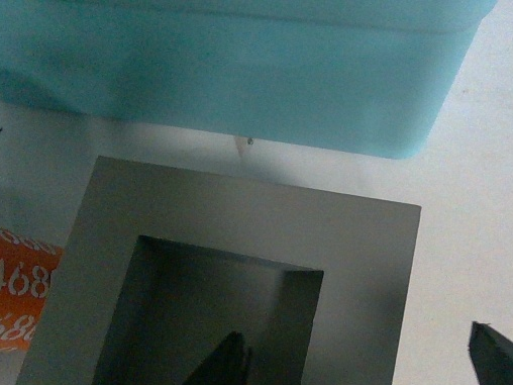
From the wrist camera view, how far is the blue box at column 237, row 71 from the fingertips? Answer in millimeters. 95 millimetres
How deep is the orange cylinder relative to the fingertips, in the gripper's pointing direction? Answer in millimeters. 35 millimetres
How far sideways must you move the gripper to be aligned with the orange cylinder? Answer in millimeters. Left by 110 millimetres
